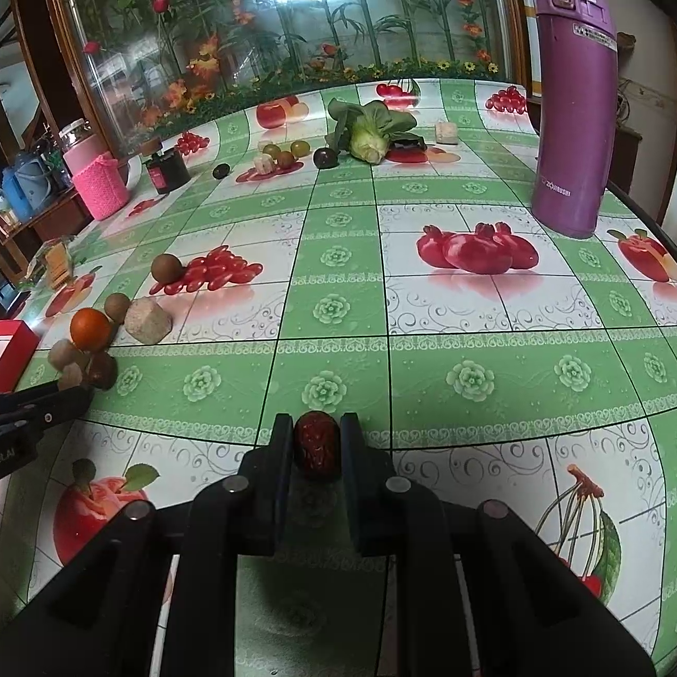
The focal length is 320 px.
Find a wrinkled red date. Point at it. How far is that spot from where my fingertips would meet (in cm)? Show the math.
Where the fingertips would meet: pixel (316, 432), depth ≈ 12.9 cm
Wrinkled red date: pixel (315, 452), depth ≈ 11.1 cm
Forward = object depth − fingertip depth = 11.1 − 12.9 = -1.8 cm
Right of the fingertips ≈ 0.0 cm
Down from the fingertips ≈ 0.3 cm
Distance = √(forward² + right² + down²) = √((-1.8)² + 0.0² + 0.3²) = 1.8 cm
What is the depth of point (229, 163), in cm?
42.7
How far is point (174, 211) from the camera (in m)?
0.339
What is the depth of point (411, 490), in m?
0.074
